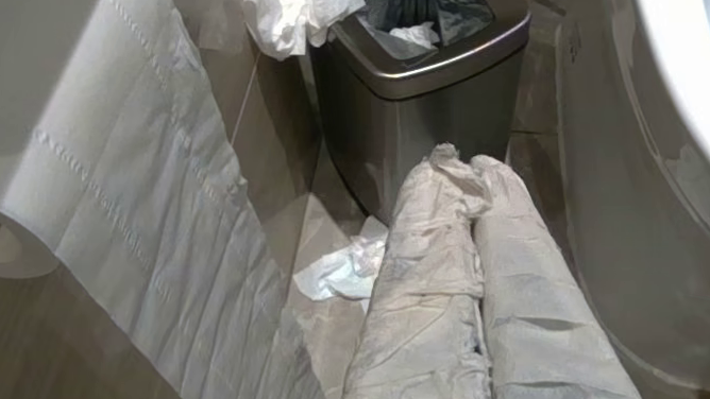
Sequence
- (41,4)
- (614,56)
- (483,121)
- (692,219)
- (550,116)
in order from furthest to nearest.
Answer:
(550,116), (483,121), (614,56), (692,219), (41,4)

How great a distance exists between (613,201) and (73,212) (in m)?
0.501

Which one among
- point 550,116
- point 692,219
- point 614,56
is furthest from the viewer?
point 550,116

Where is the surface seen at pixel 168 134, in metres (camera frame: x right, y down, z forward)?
(-0.072, -0.025, 0.275)

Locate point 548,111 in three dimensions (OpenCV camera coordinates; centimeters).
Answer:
(28.1, -12.6, 98.0)

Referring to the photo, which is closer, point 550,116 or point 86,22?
point 86,22

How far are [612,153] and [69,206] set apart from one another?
493 millimetres

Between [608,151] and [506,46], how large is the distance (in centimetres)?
13.6

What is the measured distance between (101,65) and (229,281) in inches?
5.86

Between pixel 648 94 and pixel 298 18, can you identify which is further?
pixel 298 18

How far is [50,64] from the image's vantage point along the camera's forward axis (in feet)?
0.715

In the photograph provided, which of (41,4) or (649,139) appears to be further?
(649,139)

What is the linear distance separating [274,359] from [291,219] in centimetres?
42.8

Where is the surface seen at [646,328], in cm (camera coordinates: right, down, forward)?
(28.5, 12.6, 65.0)

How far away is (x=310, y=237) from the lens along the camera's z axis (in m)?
0.910

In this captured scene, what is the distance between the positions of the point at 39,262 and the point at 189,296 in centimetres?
9.4

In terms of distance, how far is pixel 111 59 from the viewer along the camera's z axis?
0.236 m

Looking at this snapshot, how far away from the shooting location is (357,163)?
2.645 ft

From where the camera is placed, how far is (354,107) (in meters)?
0.714

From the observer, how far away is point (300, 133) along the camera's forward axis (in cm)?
85.7

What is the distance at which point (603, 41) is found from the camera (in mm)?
601

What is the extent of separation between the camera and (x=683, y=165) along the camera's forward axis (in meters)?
0.432

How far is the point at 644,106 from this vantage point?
18.59 inches
